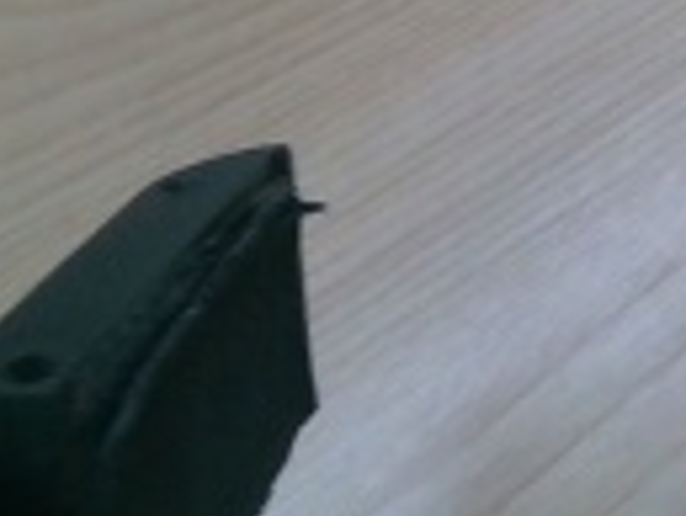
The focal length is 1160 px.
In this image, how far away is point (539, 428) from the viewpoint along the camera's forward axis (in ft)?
0.553

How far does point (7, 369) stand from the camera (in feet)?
0.235

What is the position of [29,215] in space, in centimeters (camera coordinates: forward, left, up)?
(19.4, 4.7, 0.7)

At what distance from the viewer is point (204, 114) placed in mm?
192

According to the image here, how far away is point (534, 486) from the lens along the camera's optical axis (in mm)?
167

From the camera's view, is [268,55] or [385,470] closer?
[385,470]

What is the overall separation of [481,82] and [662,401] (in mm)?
58

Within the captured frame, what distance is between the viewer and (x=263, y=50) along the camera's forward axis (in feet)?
0.631

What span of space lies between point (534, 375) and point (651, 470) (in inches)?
0.86

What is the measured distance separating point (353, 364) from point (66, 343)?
0.347 ft

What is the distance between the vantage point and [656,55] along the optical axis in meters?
0.178

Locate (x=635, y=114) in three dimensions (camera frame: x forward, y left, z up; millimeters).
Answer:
(176, -46, 22)

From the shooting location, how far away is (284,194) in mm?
94

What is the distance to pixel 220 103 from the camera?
19.2 cm

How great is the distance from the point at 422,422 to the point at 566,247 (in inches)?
1.31

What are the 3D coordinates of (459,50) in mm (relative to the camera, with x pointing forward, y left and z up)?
(185, -19, 33)

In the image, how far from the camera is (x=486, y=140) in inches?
7.12

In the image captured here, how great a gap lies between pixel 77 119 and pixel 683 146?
0.096m

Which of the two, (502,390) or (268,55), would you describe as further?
(268,55)
